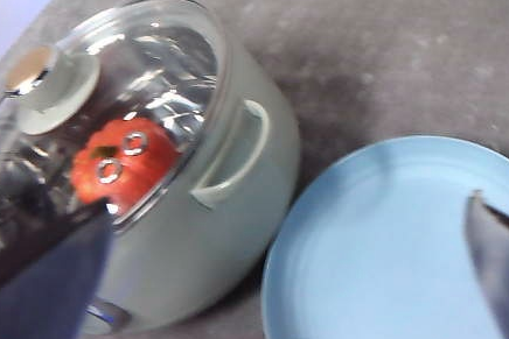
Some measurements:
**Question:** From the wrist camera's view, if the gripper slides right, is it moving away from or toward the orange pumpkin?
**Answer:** away from

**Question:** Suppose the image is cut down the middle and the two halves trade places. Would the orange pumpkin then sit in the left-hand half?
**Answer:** no

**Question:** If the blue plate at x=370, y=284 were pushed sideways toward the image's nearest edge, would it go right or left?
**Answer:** right

